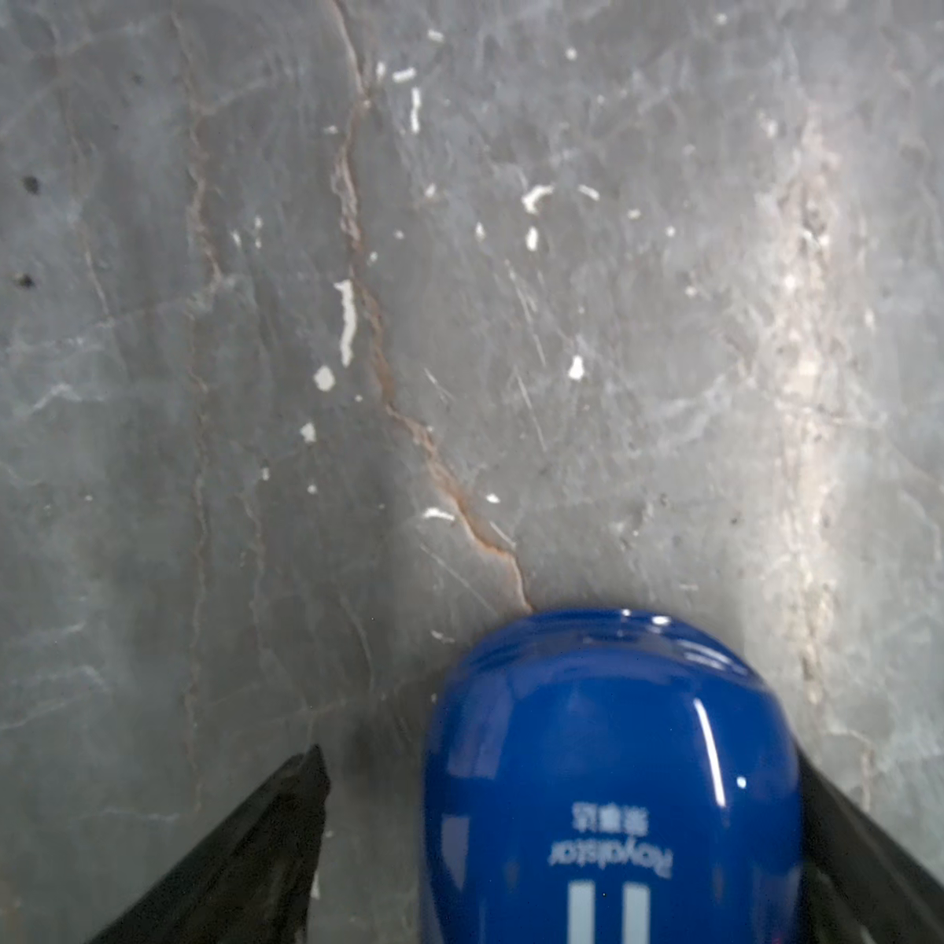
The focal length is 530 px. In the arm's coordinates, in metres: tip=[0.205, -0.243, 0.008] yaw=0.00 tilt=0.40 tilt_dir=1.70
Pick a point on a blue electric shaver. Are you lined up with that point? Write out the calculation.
Blue electric shaver: pixel (608, 777)
Spot straight below the gripper: (541, 775)
Error right in the picture ≈ 0.010 m
Error up in the picture ≈ 0.015 m
Picture right, in the arm's axes = (cos(yaw), sin(yaw)) = (cos(0.00), sin(0.00)) = (1.000, 0.000)
Picture up, in the arm's axes = (-sin(yaw), cos(yaw)) = (0.000, 1.000)
Move = error right × picture right + error up × picture up = 0.010 × (1.000, 0.000) + 0.015 × (0.000, 1.000) = (0.010, 0.015) m
Goal = tip + move = (0.205, -0.243) + (0.010, 0.015) = (0.215, -0.228) m
Length of the move = √(0.010² + 0.015²) = 0.018 m
Lined up (within 0.02 m)? 0.018 < 0.02, so yes
